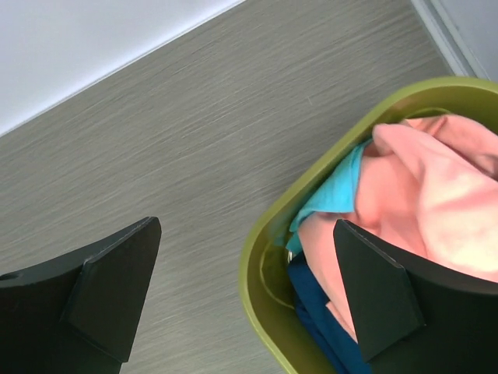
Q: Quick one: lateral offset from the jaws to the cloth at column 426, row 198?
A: right 5.4 inches
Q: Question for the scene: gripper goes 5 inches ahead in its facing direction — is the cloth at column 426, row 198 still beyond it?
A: nope
